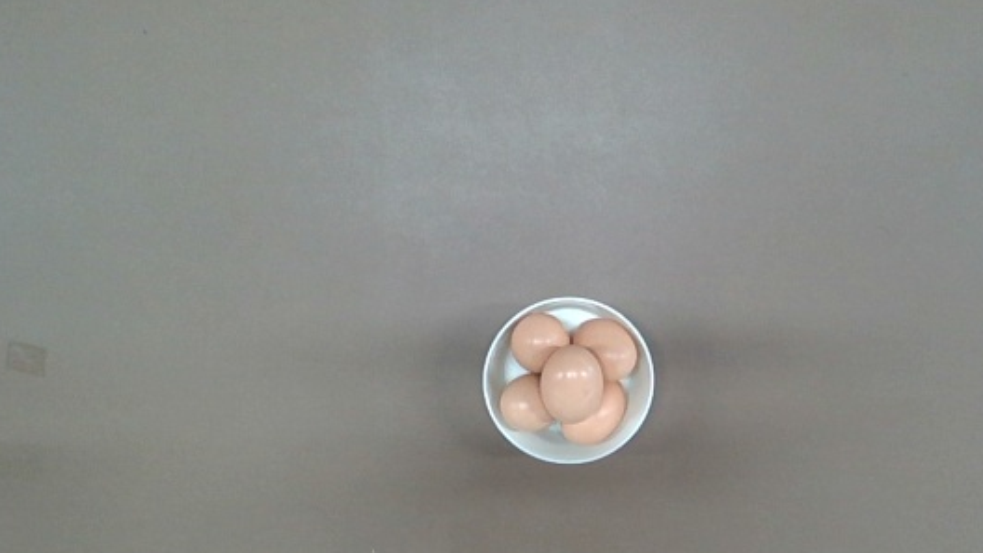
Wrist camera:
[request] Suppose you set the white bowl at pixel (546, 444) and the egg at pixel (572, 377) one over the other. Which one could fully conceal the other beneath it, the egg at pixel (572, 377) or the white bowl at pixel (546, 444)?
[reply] The white bowl
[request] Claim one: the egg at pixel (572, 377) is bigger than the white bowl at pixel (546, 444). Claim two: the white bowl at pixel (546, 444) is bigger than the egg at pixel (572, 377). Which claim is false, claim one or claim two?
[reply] Claim one
